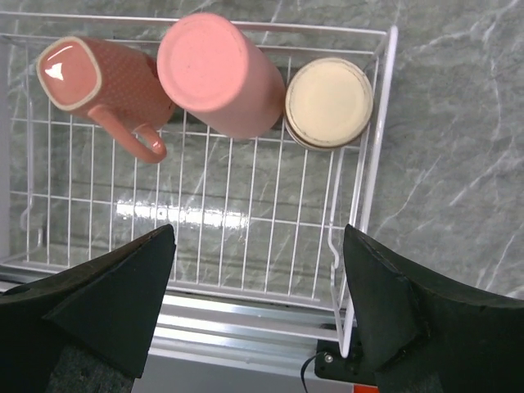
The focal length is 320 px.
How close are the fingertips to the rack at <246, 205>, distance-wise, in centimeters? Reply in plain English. Straight-line range from the fingertips to the rack at <246, 205>: 24.1 cm.
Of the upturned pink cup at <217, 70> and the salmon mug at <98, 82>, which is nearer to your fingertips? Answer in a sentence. In the comparison of the upturned pink cup at <217, 70> and the salmon mug at <98, 82>, the gripper's nearest is the upturned pink cup.
